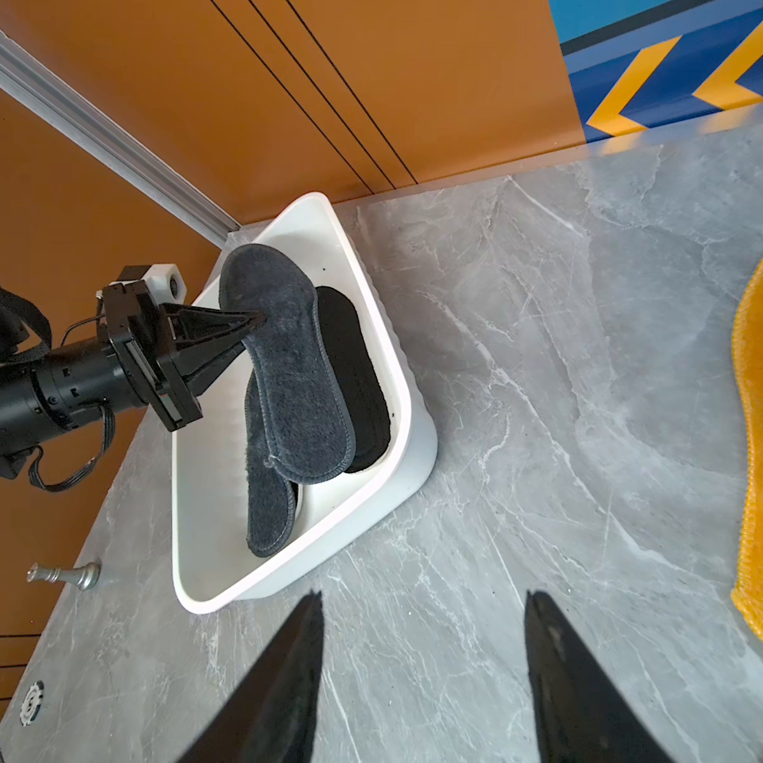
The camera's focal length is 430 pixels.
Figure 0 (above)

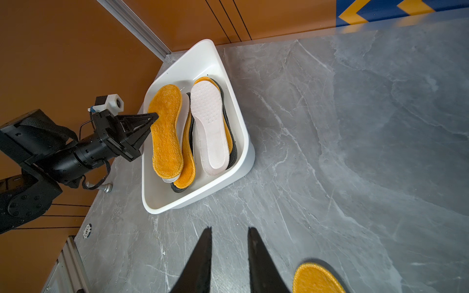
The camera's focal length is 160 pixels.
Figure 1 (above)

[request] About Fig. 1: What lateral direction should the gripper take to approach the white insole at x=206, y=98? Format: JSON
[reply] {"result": "left"}
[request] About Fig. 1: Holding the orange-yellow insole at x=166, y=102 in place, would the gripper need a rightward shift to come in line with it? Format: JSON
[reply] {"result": false}
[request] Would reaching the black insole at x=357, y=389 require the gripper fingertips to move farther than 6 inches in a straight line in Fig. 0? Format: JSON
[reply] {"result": true}
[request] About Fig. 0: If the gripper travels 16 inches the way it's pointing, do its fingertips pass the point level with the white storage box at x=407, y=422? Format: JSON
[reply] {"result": true}
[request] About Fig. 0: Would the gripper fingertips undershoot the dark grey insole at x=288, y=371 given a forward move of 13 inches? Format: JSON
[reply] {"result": false}
